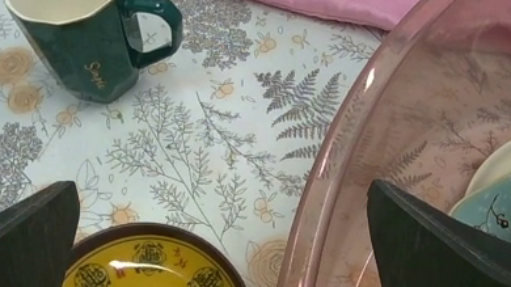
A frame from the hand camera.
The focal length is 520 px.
If we moved the dark green mug at (72, 3) instead of the camera, which way sideways would it need to go to be horizontally centred in the photo?
Answer: Right
Does 9 centimeters of forward motion undershoot the dark green mug at (72, 3), in terms of where the gripper's fingertips end up?
Answer: Yes
